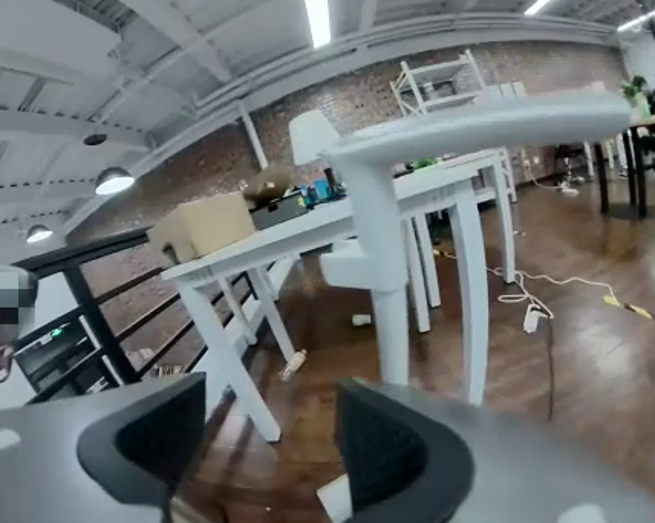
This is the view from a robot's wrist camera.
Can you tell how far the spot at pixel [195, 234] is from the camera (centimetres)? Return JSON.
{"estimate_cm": 48.9}
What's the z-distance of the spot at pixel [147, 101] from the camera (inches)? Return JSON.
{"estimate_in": 87.0}
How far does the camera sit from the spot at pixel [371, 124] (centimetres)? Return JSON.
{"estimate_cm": 306.6}
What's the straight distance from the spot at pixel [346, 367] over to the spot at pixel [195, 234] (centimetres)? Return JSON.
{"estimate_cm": 94.2}
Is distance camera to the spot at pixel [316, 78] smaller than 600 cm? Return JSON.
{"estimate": true}
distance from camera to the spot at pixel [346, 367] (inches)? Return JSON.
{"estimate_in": 43.2}
